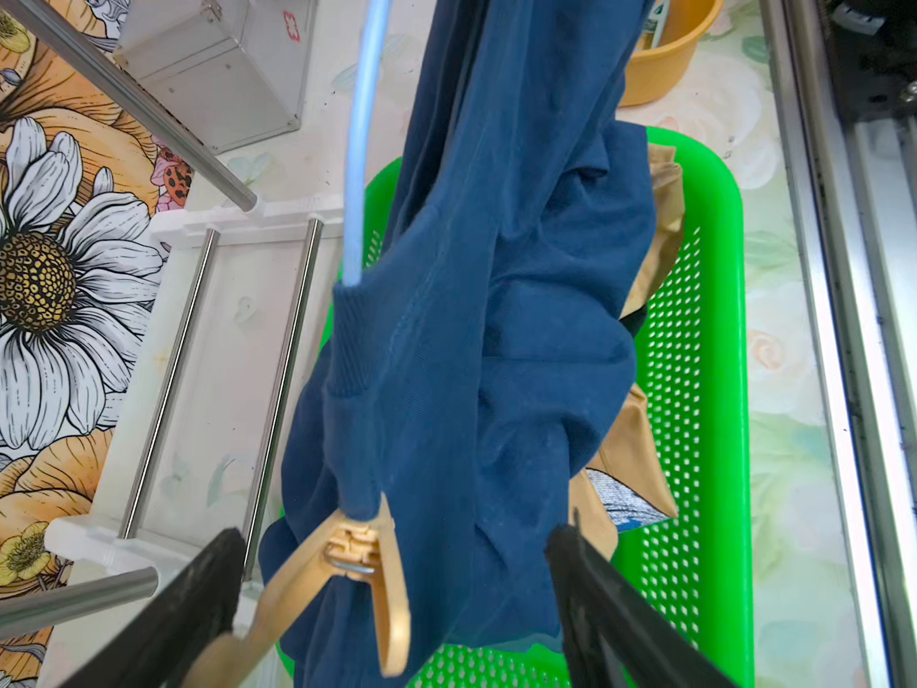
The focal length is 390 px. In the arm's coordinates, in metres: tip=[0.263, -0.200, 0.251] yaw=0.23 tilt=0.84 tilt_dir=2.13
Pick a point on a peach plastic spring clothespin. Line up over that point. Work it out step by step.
Peach plastic spring clothespin: pixel (369, 556)
Spot straight below the gripper: (406, 549)
Error right in the image ≈ -0.011 m
Error up in the image ≈ -0.003 m
Image right, in the arm's axes = (cos(yaw), sin(yaw)) = (cos(0.23), sin(0.23)) = (0.974, 0.228)
Image up, in the arm's axes = (-sin(yaw), cos(yaw)) = (-0.228, 0.974)
Move = error right * image right + error up * image up = -0.011 * (0.974, 0.228) + (-0.003) * (-0.228, 0.974) = (-0.010, -0.005) m
Target = tip + move = (0.263, -0.200) + (-0.010, -0.005) = (0.253, -0.205) m
Distance to move = sqrt((-0.010)^2 + (-0.005)^2) = 0.011 m
Lined up before moving (within 0.02 m)? 0.011 < 0.02, so yes
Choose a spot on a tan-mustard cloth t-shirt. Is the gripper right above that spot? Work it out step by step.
Tan-mustard cloth t-shirt: pixel (637, 441)
Spot straight below the gripper: (406, 549)
Error right in the image ≈ 0.081 m
Error up in the image ≈ 0.030 m
Image right, in the arm's axes = (cos(yaw), sin(yaw)) = (cos(0.23), sin(0.23)) = (0.974, 0.228)
Image up, in the arm's axes = (-sin(yaw), cos(yaw)) = (-0.228, 0.974)
Move = error right * image right + error up * image up = 0.081 * (0.974, 0.228) + 0.030 * (-0.228, 0.974) = (0.072, 0.048) m
Target = tip + move = (0.263, -0.200) + (0.072, 0.048) = (0.335, -0.152) m
Distance to move = sqrt(0.072^2 + 0.048^2) = 0.087 m
Lined up (within 0.02 m)? 0.087 >= 0.02, so no
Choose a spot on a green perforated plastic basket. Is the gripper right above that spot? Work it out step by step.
Green perforated plastic basket: pixel (696, 358)
Spot straight below the gripper: (406, 549)
Error right in the image ≈ 0.122 m
Error up in the image ≈ 0.074 m
Image right, in the arm's axes = (cos(yaw), sin(yaw)) = (cos(0.23), sin(0.23)) = (0.974, 0.228)
Image up, in the arm's axes = (-sin(yaw), cos(yaw)) = (-0.228, 0.974)
Move = error right * image right + error up * image up = 0.122 * (0.974, 0.228) + 0.074 * (-0.228, 0.974) = (0.102, 0.100) m
Target = tip + move = (0.263, -0.200) + (0.102, 0.100) = (0.365, -0.100) m
Distance to move = sqrt(0.102^2 + 0.100^2) = 0.143 m
Lined up (within 0.02 m)? 0.143 >= 0.02, so no
